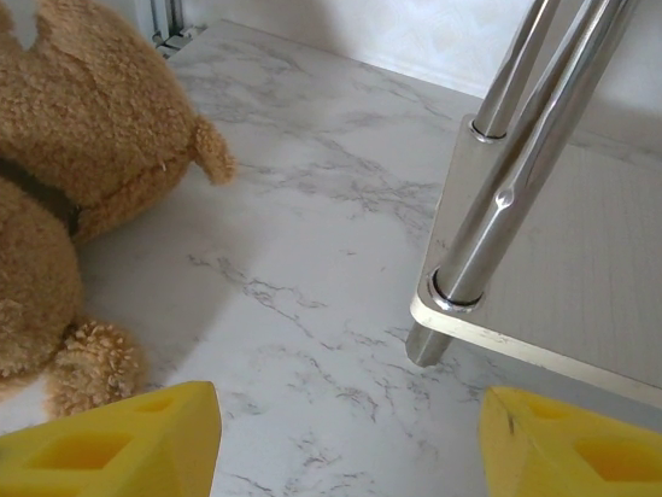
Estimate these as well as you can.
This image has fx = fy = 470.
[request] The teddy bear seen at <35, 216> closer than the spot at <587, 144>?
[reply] yes
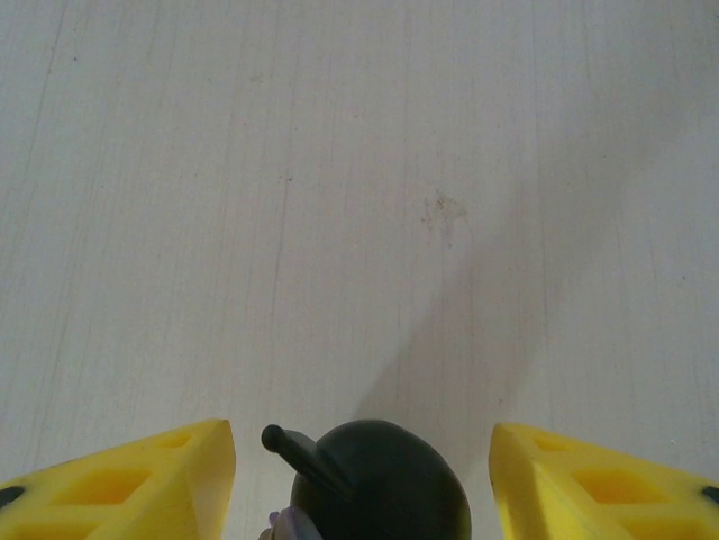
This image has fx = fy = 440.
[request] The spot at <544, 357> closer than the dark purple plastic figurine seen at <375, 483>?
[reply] no
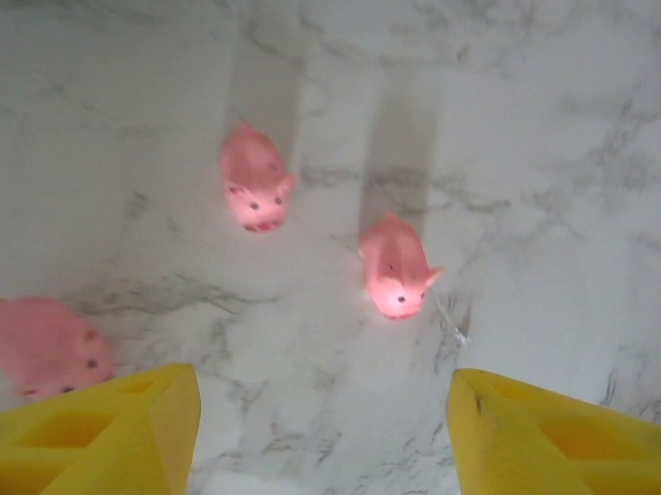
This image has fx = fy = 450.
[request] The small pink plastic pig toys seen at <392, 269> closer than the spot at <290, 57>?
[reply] yes
